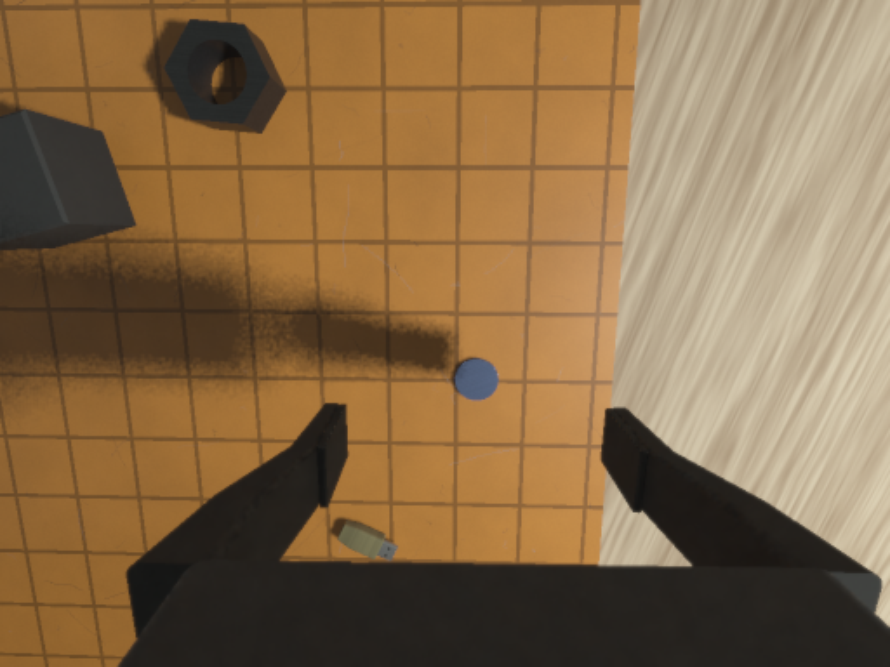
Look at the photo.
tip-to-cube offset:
Left by 13.6 cm, up by 7.1 cm, forward by 3.7 cm.
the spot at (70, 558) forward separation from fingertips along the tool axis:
6.5 cm.
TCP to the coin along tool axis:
6.1 cm.
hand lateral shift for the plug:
Left by 4.2 cm.
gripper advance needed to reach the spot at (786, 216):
6.5 cm.
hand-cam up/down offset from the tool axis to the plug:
Down by 7.7 cm.
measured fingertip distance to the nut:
16.1 cm.
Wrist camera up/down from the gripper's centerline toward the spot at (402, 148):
Up.
